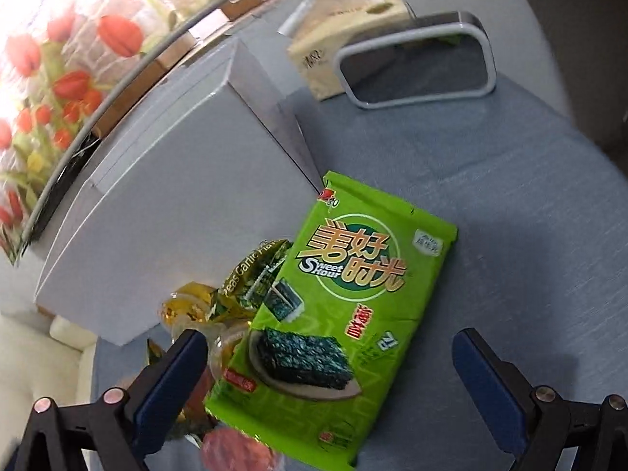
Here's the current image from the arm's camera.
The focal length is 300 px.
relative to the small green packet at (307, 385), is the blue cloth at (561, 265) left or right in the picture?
Right.
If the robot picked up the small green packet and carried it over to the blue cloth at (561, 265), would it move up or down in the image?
Up.
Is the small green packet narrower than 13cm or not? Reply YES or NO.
YES.
